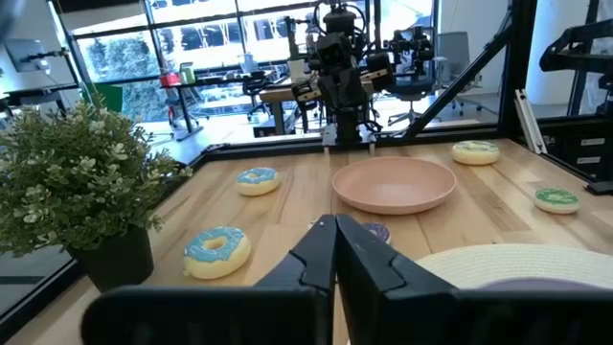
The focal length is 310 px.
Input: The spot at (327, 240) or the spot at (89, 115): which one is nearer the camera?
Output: the spot at (327, 240)
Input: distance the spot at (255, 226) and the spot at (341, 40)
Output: Approximately 35.3 centimetres.
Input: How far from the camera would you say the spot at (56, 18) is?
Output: Its depth is about 377.8 centimetres.
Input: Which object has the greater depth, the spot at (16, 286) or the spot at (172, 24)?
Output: I'd go with the spot at (172, 24).
